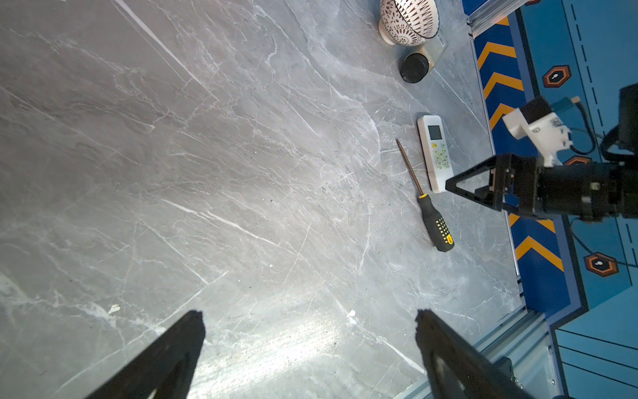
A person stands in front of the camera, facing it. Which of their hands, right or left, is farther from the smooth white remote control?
right
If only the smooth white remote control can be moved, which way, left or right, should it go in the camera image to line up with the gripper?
left
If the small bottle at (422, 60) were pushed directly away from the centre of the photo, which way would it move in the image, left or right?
right
